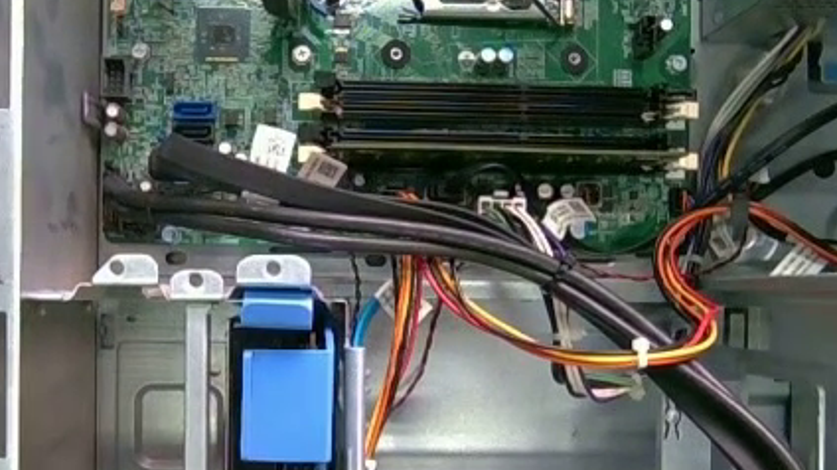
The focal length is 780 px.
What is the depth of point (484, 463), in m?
0.338
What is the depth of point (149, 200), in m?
0.269
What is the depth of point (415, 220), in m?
0.257
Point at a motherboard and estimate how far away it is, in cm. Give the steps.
Position in the image: (435, 4)
Opposite edges: (105, 32), (691, 32)
Apparent span = 691 - 105 = 586 px
Real span: about 24.4 cm
Distance from the camera = focal length * real span / apparent span = 780 * 24.4 / 586 = 32.5 cm
